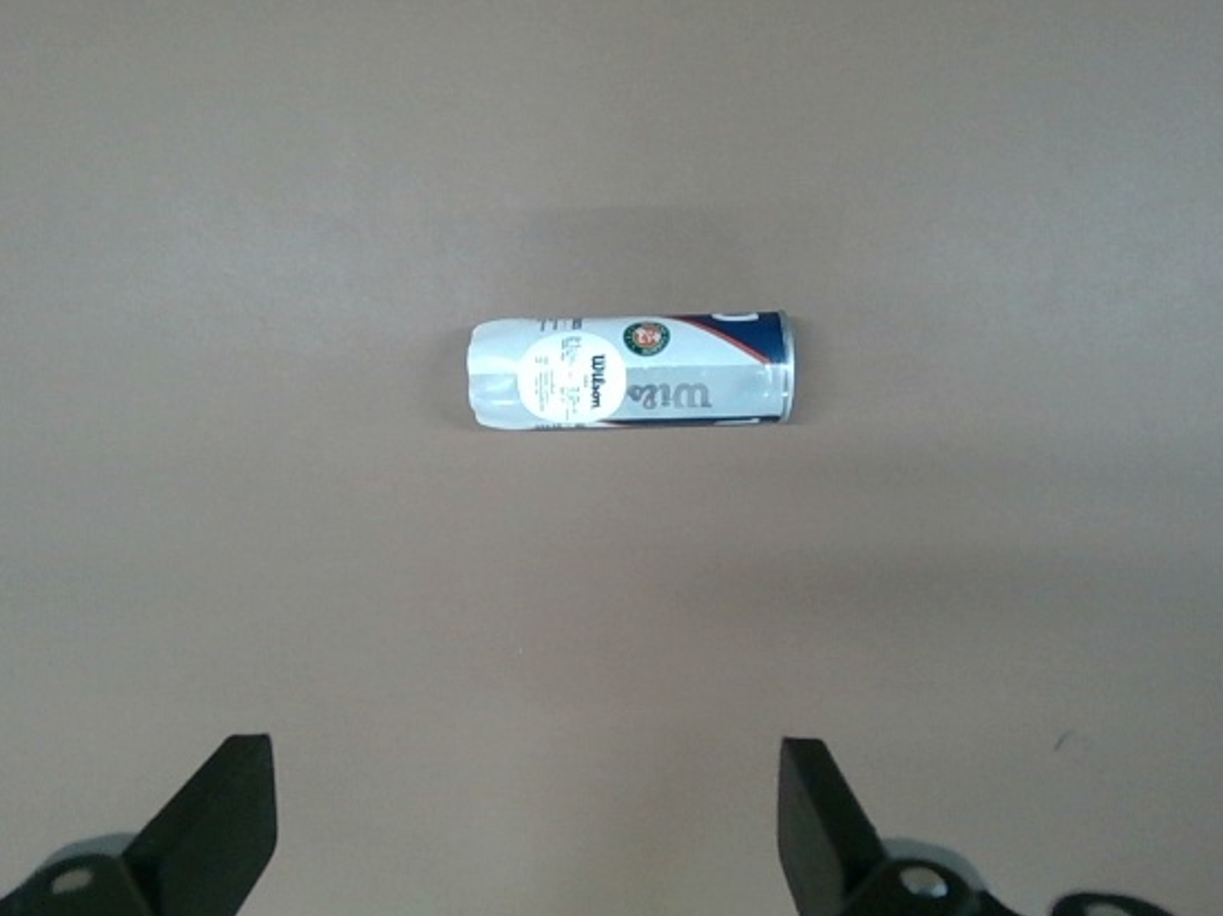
Query: Looking at this picture, how long is the labelled can in mm? Just the number.
Result: 207
Query: Find the true width of the labelled can. Report lengths in mm. Just the number.
Result: 71
